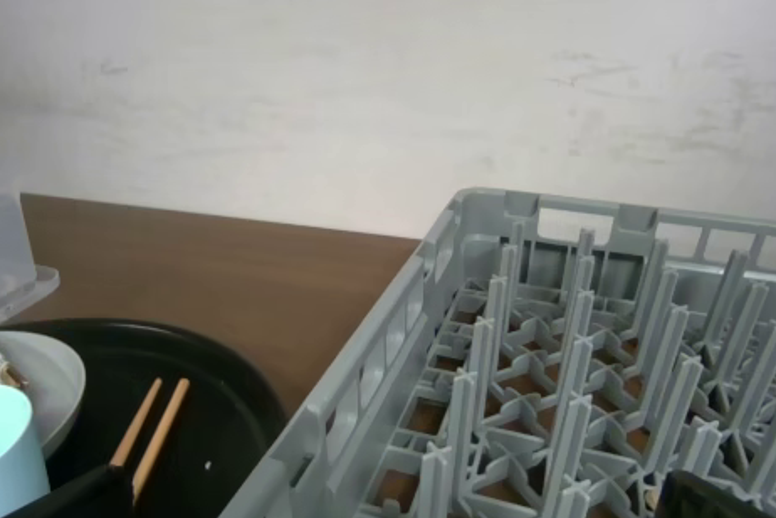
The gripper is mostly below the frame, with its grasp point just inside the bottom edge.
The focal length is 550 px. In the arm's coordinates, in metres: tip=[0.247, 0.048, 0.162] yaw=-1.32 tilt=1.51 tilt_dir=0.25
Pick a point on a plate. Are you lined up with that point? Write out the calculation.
Plate: pixel (44, 357)
Going straight down, the gripper lands: below the picture
Offset right in the picture ≈ -0.242 m
Offset up in the picture ≈ 0.247 m
Picture right, in the arm's axes = (cos(yaw), sin(yaw)) = (cos(-1.32), sin(-1.32)) = (0.248, -0.969)
Picture up, in the arm's axes = (-sin(yaw), cos(yaw)) = (0.969, 0.248)
Move = offset right · picture right + offset up · picture up = -0.242 · (0.248, -0.969) + 0.247 · (0.969, 0.248) = (0.179, 0.296) m
New position = tip + move = (0.247, 0.048) + (0.179, 0.296) = (0.426, 0.344) m
Length of the move = √(0.179² + 0.296²) = 0.346 m
Lined up (within 0.02 m)? 0.346 ≥ 0.02, so no
